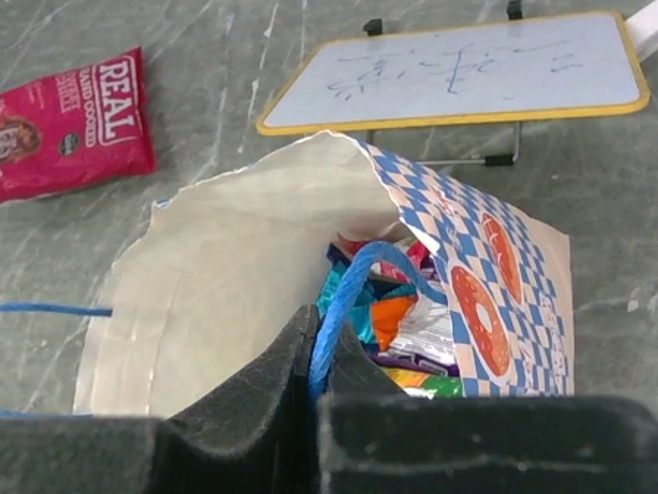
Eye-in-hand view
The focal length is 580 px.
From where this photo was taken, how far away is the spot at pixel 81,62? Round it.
78 cm
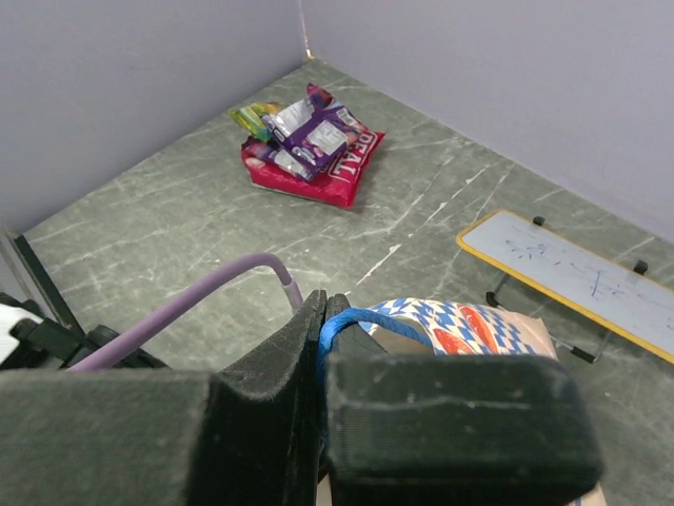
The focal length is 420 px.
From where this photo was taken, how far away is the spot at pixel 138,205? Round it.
74 cm
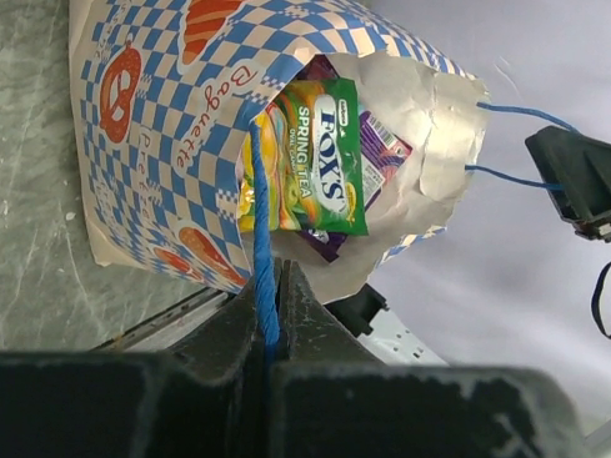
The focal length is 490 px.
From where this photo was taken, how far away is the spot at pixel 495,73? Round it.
71 cm
